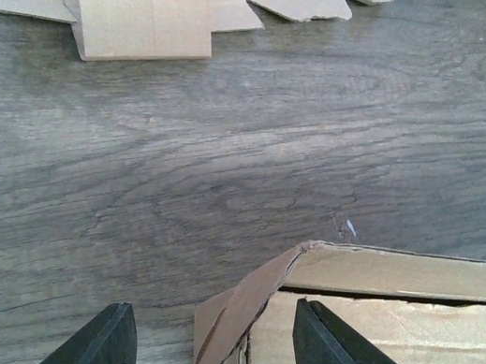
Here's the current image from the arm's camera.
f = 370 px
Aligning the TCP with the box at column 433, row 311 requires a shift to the right.
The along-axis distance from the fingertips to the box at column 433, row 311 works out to 3 cm.
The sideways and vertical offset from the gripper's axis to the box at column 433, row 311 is 8 cm right and 3 cm down.
